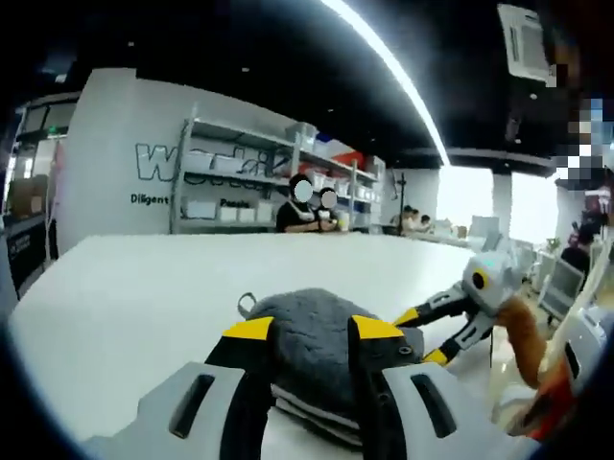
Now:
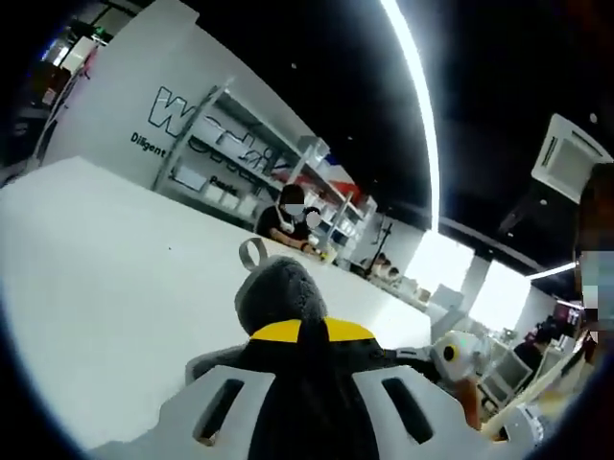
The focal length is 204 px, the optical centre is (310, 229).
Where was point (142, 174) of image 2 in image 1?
[155, 225]
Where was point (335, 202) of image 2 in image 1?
[344, 175]
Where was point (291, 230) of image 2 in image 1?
[311, 218]
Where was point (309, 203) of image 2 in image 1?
[320, 186]
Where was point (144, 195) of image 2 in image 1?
[164, 242]
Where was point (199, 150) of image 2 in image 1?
[197, 183]
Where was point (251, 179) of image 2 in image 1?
[258, 187]
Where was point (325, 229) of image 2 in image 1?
[345, 203]
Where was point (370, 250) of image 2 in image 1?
[394, 206]
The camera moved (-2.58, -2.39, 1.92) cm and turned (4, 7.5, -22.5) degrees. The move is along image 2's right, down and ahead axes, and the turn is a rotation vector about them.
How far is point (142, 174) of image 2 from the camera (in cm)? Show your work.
Same point in image 1: (155, 225)
Lens distortion: too large to triangulate
Depth by eye ≈ 172.7 cm
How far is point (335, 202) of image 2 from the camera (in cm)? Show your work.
Same point in image 1: (344, 175)
Lens distortion: small
Without the rotation = (344, 175) rotated by (-4, -7.5, 22.5) degrees = (332, 202)
Parallax in x = 332 - 335 = -3 px, too small to triangulate
Depth by eye ≈ 428.7 cm
